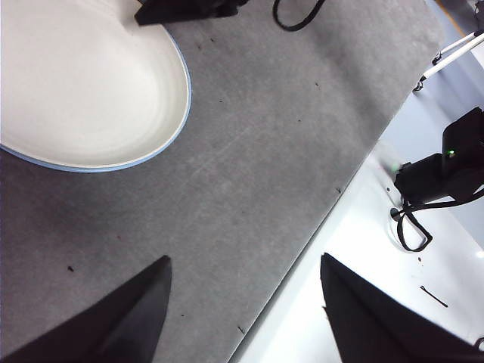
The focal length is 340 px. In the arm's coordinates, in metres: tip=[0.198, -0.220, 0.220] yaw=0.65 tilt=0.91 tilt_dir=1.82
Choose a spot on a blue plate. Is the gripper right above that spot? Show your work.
Blue plate: pixel (99, 168)
Going straight down, the gripper lands at: (141, 314)
Offset right in the picture ~ -0.054 m
Offset up in the picture ~ 0.098 m
Picture right, in the arm's axes = (cos(yaw), sin(yaw)) = (cos(0.65), sin(0.65)) = (0.796, 0.605)
Picture up, in the arm's axes = (-sin(yaw), cos(yaw)) = (-0.605, 0.796)
Move = offset right * picture right + offset up * picture up = -0.054 * (0.796, 0.605) + 0.098 * (-0.605, 0.796) = (-0.102, 0.045) m
New position = tip + move = (0.198, -0.220) + (-0.102, 0.045) = (0.096, -0.175) m
Length of the move = sqrt((-0.102)**2 + 0.045**2) = 0.111 m
Lined up (within 0.02 m)? 0.111 >= 0.02, so no
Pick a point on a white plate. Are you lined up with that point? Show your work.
White plate: pixel (76, 83)
Going straight down, the gripper lands at: (141, 314)
Offset right in the picture ~ -0.087 m
Offset up in the picture ~ 0.188 m
Picture right, in the arm's axes = (cos(yaw), sin(yaw)) = (cos(0.65), sin(0.65)) = (0.796, 0.605)
Picture up, in the arm's axes = (-sin(yaw), cos(yaw)) = (-0.605, 0.796)
Move = offset right * picture right + offset up * picture up = -0.087 * (0.796, 0.605) + 0.188 * (-0.605, 0.796) = (-0.183, 0.097) m
New position = tip + move = (0.198, -0.220) + (-0.183, 0.097) = (0.015, -0.123) m
Length of the move = sqrt((-0.183)**2 + 0.097**2) = 0.207 m
Lined up (within 0.02 m)? 0.207 >= 0.02, so no
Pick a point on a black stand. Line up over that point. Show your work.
Black stand: pixel (443, 169)
Going straight down, the gripper lands at: (141, 314)
Offset right in the picture ~ 0.371 m
Offset up in the picture ~ 0.194 m
Picture right, in the arm's axes = (cos(yaw), sin(yaw)) = (cos(0.65), sin(0.65)) = (0.796, 0.605)
Picture up, in the arm's axes = (-sin(yaw), cos(yaw)) = (-0.605, 0.796)
Move = offset right * picture right + offset up * picture up = 0.371 * (0.796, 0.605) + 0.194 * (-0.605, 0.796) = (0.178, 0.379) m
New position = tip + move = (0.198, -0.220) + (0.178, 0.379) = (0.376, 0.159) m
Length of the move = sqrt(0.178**2 + 0.379**2) = 0.419 m
Lined up already (within 0.02 m)? 0.419 >= 0.02, so no
